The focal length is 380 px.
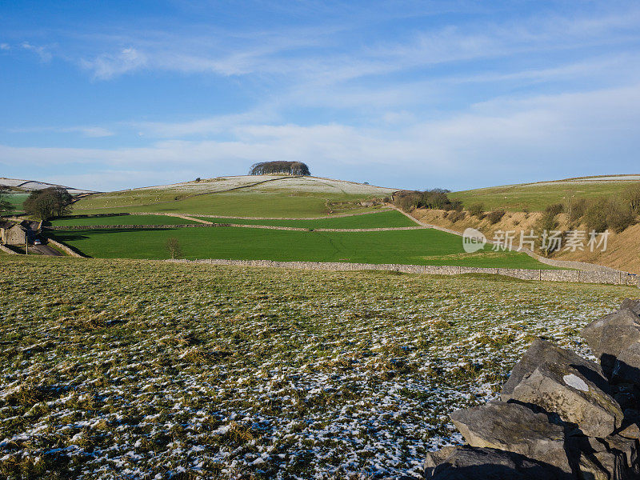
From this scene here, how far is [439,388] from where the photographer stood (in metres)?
12.1

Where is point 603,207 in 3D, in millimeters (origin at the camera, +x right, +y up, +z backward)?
(43084, 4922, -57156)

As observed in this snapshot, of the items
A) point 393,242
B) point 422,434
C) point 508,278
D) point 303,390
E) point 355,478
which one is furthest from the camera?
point 393,242

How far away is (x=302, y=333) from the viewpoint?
17578 mm

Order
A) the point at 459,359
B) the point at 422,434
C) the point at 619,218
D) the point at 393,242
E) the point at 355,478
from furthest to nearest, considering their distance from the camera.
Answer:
the point at 393,242 > the point at 619,218 > the point at 459,359 > the point at 422,434 > the point at 355,478

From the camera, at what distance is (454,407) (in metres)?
10.8

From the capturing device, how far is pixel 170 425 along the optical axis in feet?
32.8

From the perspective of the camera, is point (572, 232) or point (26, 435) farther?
point (572, 232)

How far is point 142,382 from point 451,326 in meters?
13.8

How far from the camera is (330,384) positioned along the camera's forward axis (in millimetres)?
12406

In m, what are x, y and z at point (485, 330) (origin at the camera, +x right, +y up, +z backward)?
(7.73, -4.25, -17.61)

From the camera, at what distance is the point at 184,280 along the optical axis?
30906 millimetres

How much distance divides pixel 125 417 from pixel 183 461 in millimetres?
3030

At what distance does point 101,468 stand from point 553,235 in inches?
2607

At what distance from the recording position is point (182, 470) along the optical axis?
8227 millimetres

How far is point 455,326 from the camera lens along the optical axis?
60.5 feet

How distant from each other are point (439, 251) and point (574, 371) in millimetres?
60072

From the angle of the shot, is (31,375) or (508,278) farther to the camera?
(508,278)

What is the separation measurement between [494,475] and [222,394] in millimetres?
8292

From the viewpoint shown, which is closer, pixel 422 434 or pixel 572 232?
pixel 422 434

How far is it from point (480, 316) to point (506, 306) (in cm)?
348

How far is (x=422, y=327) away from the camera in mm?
18312

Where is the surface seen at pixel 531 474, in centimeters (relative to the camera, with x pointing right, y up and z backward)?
(344, -380, -611)
